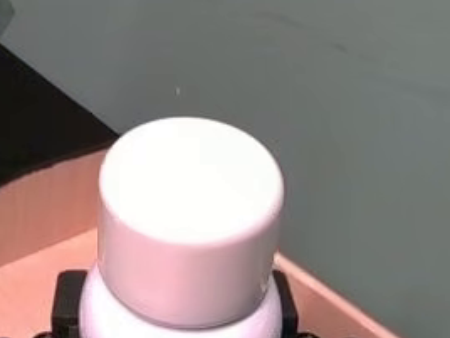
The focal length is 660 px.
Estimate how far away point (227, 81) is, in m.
0.55
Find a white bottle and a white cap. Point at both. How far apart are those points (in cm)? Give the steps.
White bottle: at (182, 301), depth ~ 11.6 cm
White cap: at (192, 189), depth ~ 11.9 cm
Difference in the image plane ~ 1.9 cm
Depth difference = 11.9 - 11.6 = 0.3 cm
Total distance = sqrt(difference in the image plane**2 + depth difference**2) = sqrt(1.9**2 + 0.3**2) = 1.9 cm
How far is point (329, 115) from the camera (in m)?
0.47
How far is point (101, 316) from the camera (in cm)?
12.8
